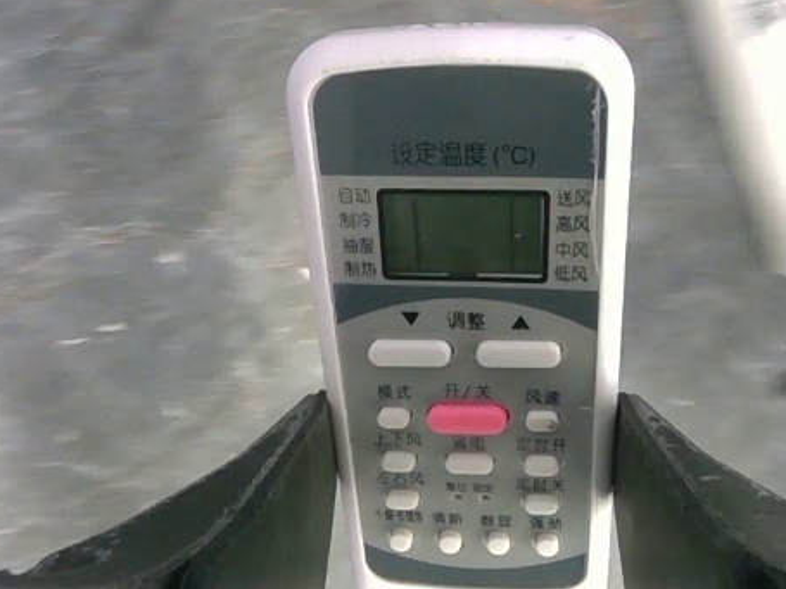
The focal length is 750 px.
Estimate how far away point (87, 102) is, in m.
0.201
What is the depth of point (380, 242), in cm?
11.9
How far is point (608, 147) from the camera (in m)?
0.110
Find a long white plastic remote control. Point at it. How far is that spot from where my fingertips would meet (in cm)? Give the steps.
Where the fingertips would meet: pixel (475, 408), depth ≈ 14.9 cm
Long white plastic remote control: pixel (460, 121), depth ≈ 11.0 cm
Forward = object depth − fingertip depth = 11.0 − 14.9 = -3.9 cm
Right of the fingertips ≈ -0.2 cm
Down from the fingertips ≈ -4.7 cm
Straight-line distance = √(forward² + right² + down²) = √((-3.9)² + (-0.2)² + (-4.7)²) = 6.1 cm
